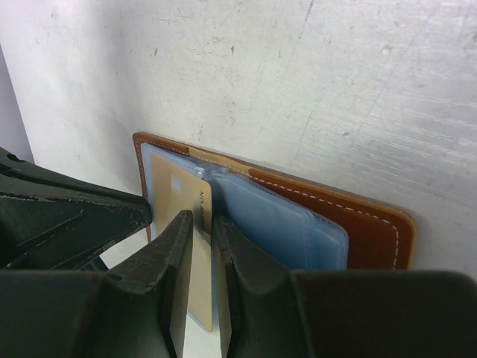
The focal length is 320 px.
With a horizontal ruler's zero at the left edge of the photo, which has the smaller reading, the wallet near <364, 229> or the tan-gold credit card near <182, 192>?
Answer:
the tan-gold credit card
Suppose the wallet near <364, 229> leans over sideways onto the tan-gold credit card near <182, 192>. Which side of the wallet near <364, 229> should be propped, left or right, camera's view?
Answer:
left
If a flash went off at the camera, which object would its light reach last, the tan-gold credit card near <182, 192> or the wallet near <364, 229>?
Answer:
the tan-gold credit card
